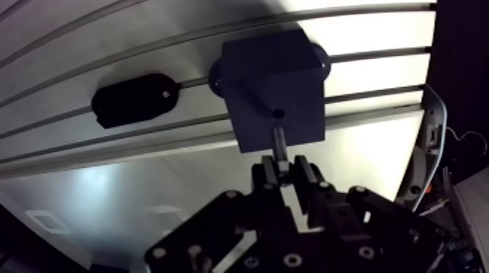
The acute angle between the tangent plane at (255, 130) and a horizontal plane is 2°.
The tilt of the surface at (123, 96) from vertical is 52°.
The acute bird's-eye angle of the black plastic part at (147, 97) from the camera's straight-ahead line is 81°.
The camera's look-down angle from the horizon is 49°.
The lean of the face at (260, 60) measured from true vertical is 4°.
